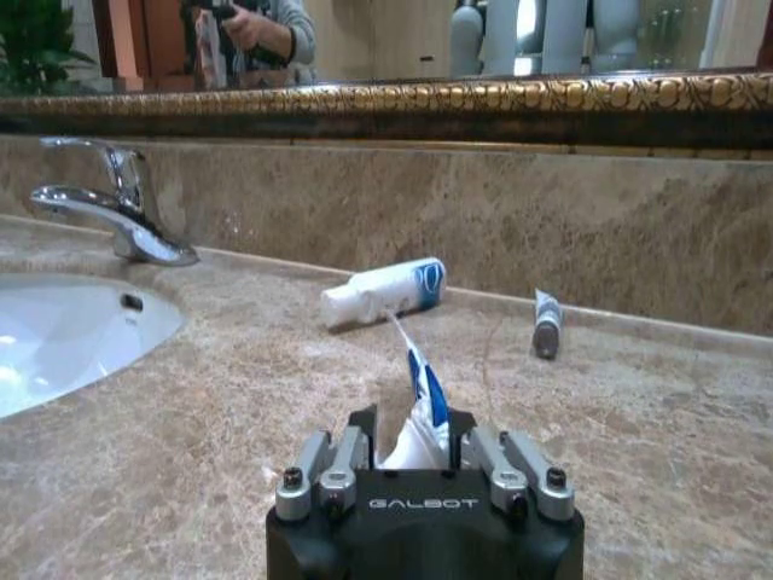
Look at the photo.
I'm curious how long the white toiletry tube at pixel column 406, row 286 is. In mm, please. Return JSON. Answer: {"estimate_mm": 134}
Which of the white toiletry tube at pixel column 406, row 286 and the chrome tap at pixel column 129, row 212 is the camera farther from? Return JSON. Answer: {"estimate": "chrome tap"}
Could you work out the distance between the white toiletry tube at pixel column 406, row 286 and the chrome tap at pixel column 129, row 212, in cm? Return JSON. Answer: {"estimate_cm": 40.1}
